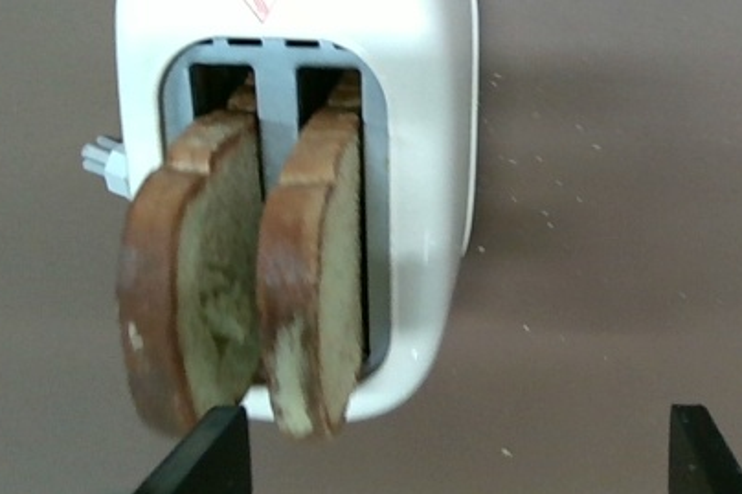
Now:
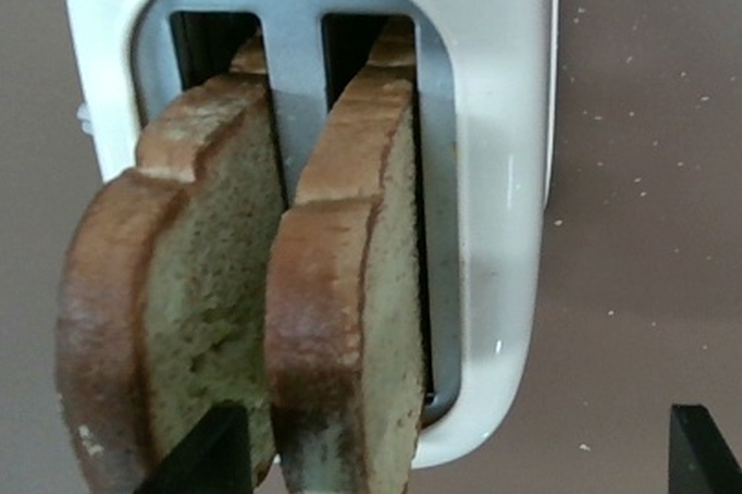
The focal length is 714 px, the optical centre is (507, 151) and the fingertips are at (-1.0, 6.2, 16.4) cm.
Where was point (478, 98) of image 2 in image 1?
[405, 127]
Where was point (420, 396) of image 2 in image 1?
[358, 352]
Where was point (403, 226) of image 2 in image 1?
[349, 214]
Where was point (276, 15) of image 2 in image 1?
[265, 67]
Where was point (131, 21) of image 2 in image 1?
[163, 68]
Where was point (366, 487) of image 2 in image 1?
[319, 377]
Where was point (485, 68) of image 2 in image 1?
[411, 106]
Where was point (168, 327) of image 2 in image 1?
[189, 266]
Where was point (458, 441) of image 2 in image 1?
[386, 394]
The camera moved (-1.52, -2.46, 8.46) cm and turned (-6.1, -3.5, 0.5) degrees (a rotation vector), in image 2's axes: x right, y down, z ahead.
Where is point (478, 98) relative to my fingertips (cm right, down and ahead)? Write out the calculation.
Match in image 1: (405, 127)
Lens distortion: small
Without the rotation = (405, 127) rotated by (6.1, 3.5, -0.5) degrees = (448, 51)
Shift in y = 51 - 98 = -47 px
Pixels from centre = 51 - 151 = -100 px
Depth = (focal length · move down - pixels from centre · move ahead) / shift = (714 · (-2.46) - (-100) · 8.46) / (-47) = (-1756.44 - (-846)) / (-47) = -910.44 / (-47) = 19.4 cm
Right of the camera = (x - centre x) · depth / focal length = (478 - 507) · 19.4 / 714 = -0.8 cm
Down from the camera = (y - centre y) · depth / focal length = (98 - 151) · 19.4 / 714 = -1.4 cm
Offset = (right, down, depth) - fingertips = (-0.8, -1.4, 19.4) - (-1.0, 6.2, 16.4) = (0.2, -7.6, 3.0) cm
If I closed now, would that point be between the fingertips? no
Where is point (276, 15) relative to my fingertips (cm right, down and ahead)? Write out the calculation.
Match in image 1: (265, 67)
Lens distortion: small
Without the rotation = (265, 67) rotated by (6.1, 3.5, -0.5) degrees = (308, -7)
Shift in x = 308 - 276 = 32 px
Pixels from centre = 308 - 507 = -199 px
Depth = (focal length · move right - pixels from centre · move ahead) / shift = (714 · (-1.52) - (-199) · 8.46) / 32 = (-1085.28 - (-1683.54)) / 32 = 598.26 / 32 = 18.7 cm
Right of the camera = (x - centre x) · depth / focal length = (276 - 507) · 18.7 / 714 = -6.0 cm
Down from the camera = (y - centre y) · depth / focal length = (15 - 151) · 18.7 / 714 = -3.6 cm
Offset = (right, down, depth) - fingertips = (-6.0, -3.6, 18.7) - (-1.0, 6.2, 16.4) = (-5.0, -9.8, 2.3) cm
If I closed now, would that point be between the fingertips? no
